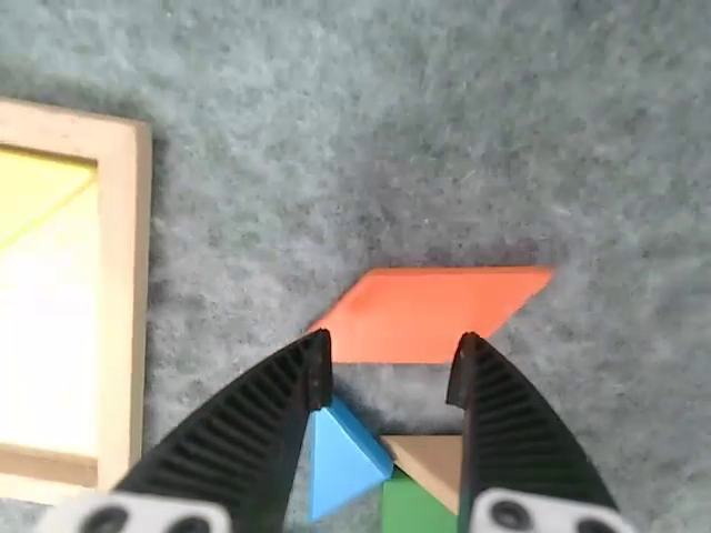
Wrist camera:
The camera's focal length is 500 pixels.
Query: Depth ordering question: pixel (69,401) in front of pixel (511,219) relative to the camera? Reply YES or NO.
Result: NO.
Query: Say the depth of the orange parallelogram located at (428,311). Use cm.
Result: 14.3 centimetres.
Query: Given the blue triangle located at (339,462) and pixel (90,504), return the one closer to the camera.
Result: Pixel (90,504).
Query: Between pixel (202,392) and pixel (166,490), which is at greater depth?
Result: Pixel (202,392).
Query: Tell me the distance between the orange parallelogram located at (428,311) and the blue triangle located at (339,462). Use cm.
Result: 5.6 centimetres.
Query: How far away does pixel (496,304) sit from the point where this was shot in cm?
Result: 14.1 centimetres.
